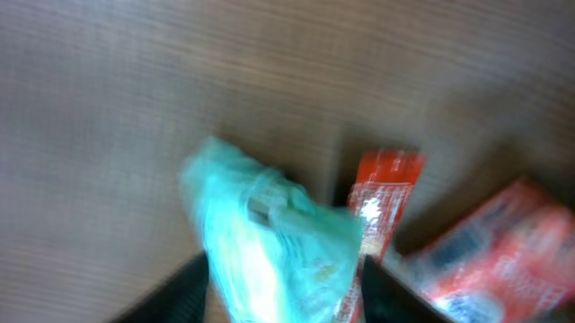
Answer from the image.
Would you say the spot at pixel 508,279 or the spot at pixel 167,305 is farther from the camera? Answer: The spot at pixel 508,279.
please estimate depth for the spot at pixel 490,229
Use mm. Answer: 132 millimetres.
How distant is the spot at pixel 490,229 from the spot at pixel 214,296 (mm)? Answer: 161 millimetres.
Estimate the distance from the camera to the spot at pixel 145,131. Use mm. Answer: 137 millimetres.
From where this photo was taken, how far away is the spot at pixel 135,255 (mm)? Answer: 176 millimetres.
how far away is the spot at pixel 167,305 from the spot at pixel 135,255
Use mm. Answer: 131 millimetres.
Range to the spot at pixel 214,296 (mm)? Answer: 188 millimetres.
